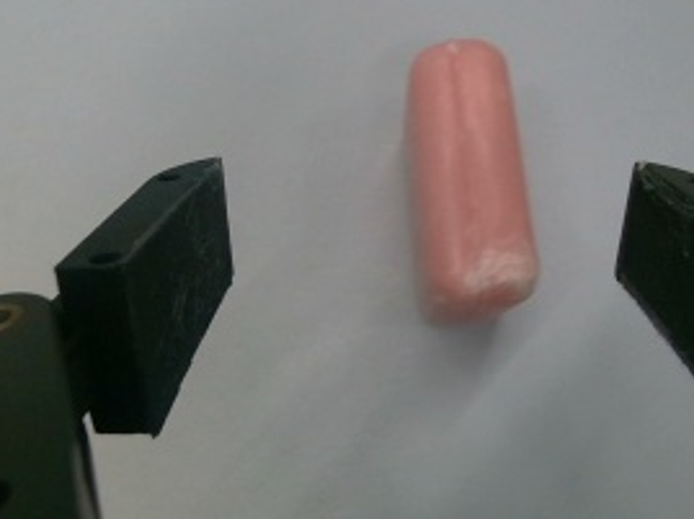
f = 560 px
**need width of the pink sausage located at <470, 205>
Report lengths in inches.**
about 1.2 in

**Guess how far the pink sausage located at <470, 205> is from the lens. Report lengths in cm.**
about 14.4 cm

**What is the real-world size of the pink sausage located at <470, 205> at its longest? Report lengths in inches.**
about 3.0 in

